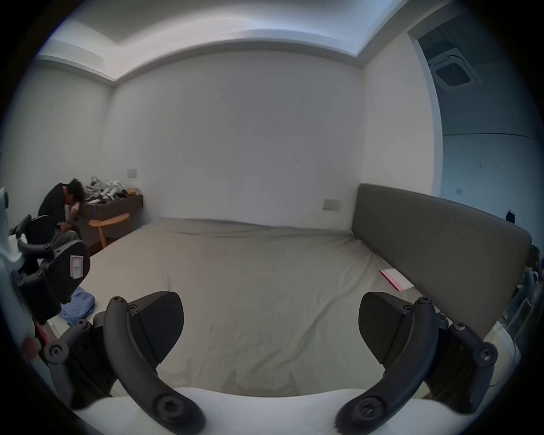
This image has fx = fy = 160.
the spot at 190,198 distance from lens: 1.44 metres
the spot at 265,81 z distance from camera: 1.17 metres
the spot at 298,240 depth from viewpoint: 1.24 metres
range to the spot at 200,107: 1.22 metres
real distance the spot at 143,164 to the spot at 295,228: 1.78 metres
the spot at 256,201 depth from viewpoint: 1.47 metres
